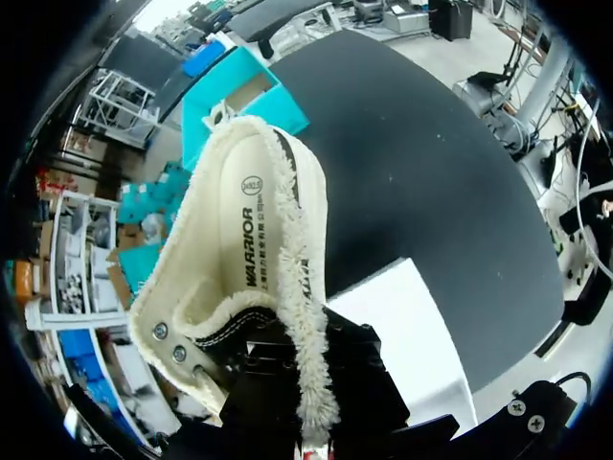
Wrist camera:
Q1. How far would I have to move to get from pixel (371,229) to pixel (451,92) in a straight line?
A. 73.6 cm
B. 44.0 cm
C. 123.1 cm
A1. B

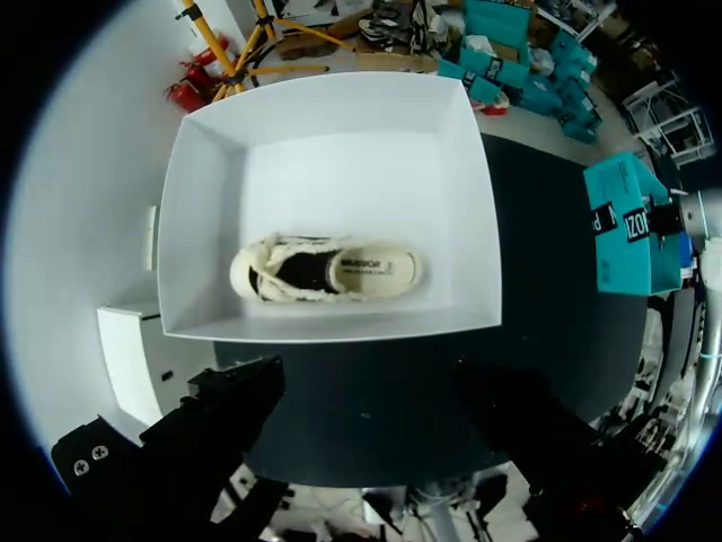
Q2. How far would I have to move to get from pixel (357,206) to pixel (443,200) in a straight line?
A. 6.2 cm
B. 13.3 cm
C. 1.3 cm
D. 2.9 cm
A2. B

